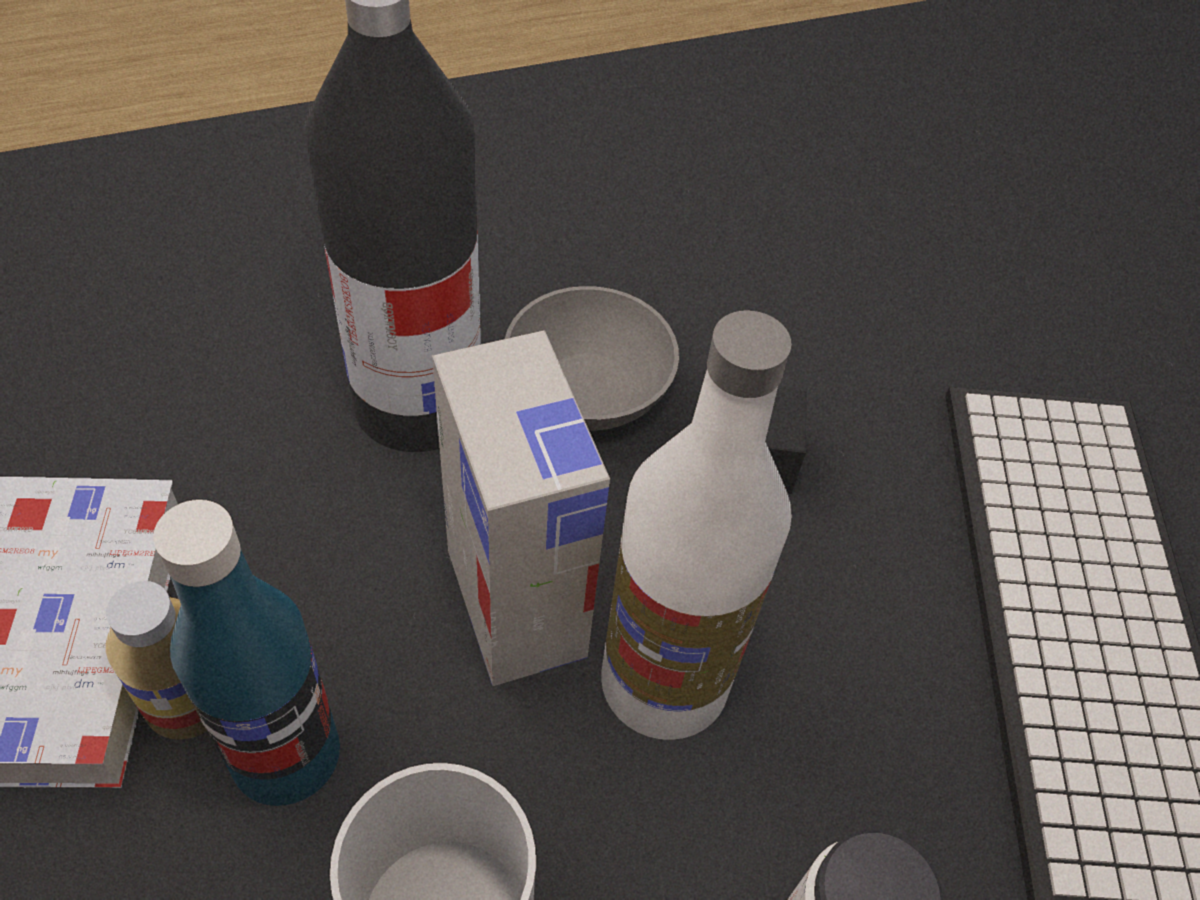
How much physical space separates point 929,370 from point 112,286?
59.8cm

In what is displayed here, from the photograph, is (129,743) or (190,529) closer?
(190,529)

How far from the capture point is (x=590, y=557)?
586 millimetres

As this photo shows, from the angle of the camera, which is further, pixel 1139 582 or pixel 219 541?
pixel 1139 582

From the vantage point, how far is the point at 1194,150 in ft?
3.313

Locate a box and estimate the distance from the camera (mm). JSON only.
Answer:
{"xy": [520, 502], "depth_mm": 522}

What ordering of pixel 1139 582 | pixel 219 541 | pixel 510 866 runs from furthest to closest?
pixel 1139 582, pixel 510 866, pixel 219 541

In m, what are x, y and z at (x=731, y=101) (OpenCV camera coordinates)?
(0.116, -0.306, 1.009)

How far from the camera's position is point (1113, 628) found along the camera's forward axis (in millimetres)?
700

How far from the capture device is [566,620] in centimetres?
63.4

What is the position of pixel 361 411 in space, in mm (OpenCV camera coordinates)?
(-156, -25, 753)

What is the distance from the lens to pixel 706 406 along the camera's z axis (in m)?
0.460

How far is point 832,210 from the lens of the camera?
3.060ft

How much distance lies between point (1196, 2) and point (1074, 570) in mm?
741

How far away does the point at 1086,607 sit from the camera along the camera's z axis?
70.7 centimetres

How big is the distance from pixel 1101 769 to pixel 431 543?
414 millimetres

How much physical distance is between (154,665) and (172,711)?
46mm

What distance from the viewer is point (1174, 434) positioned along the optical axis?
0.816m
